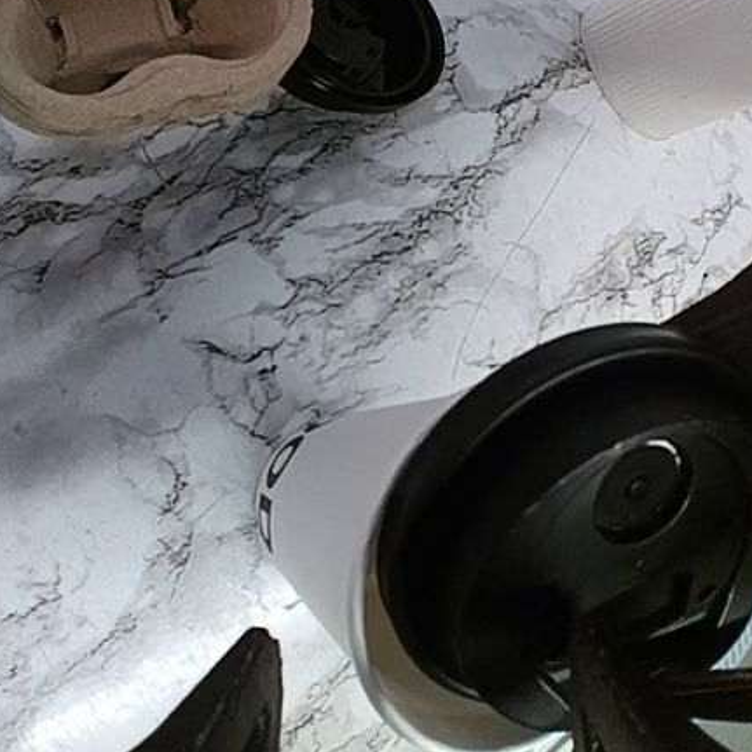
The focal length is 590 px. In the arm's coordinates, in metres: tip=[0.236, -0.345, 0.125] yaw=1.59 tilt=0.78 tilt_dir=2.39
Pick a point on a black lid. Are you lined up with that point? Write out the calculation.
Black lid: pixel (370, 58)
Going straight down, the gripper lands at: (424, 655)
Gap right in the image: about 0.051 m, ignoring height (the point only appears left of the landing spot because of the viewpoint)
Gap up in the image: about 0.189 m
Image right, in the arm's axes = (cos(yaw), sin(yaw)) = (cos(1.59), sin(1.59)) = (-0.019, 1.000)
Image up, in the arm's axes = (-sin(yaw), cos(yaw)) = (-1.000, -0.019)
Move = gap right * image right + gap up * image up = 0.051 * (-0.019, 1.000) + 0.189 * (-1.000, -0.019) = (-0.190, 0.047) m
Target = tip + move = (0.236, -0.345) + (-0.190, 0.047) = (0.046, -0.298) m
Distance to move = sqrt((-0.190)^2 + 0.047^2) = 0.196 m
Lined up (within 0.02 m)? 0.196 >= 0.02, so no
